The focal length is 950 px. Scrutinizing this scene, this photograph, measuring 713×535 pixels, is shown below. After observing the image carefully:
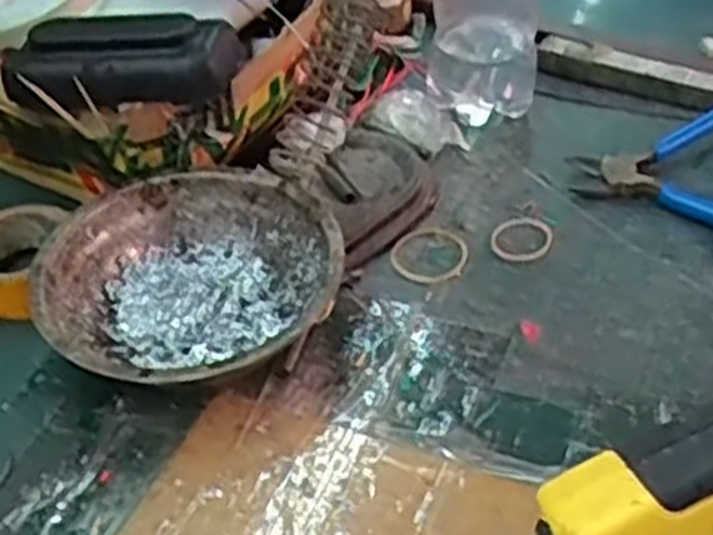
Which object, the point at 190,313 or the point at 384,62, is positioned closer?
the point at 190,313

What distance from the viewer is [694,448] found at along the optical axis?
204 millimetres

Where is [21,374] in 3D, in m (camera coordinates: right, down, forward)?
(-0.144, 0.046, 0.416)

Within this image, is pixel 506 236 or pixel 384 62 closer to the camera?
pixel 506 236

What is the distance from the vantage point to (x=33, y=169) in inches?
20.12

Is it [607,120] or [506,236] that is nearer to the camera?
[506,236]

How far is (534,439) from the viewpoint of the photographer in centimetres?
37.8

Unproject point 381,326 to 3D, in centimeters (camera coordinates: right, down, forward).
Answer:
(1.1, 2.6, 42.6)

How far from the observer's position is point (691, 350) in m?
0.41

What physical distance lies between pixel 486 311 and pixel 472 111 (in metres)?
0.16

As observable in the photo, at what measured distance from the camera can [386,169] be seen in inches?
19.52

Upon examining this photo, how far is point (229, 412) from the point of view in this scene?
0.39 meters

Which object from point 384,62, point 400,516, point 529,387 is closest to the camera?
point 400,516

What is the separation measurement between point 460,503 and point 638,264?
0.16 metres

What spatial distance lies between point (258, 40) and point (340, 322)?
183 millimetres

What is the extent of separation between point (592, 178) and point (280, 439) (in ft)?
0.74

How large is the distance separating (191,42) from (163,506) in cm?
21.1

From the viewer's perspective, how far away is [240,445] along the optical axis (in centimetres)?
37.8

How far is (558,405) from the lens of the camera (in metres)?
0.39

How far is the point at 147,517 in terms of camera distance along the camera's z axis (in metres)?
0.35

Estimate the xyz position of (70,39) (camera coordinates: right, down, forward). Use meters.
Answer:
(-0.134, -0.107, 0.450)

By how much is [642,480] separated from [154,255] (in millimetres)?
298

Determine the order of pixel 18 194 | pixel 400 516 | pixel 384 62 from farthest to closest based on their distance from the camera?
1. pixel 384 62
2. pixel 18 194
3. pixel 400 516
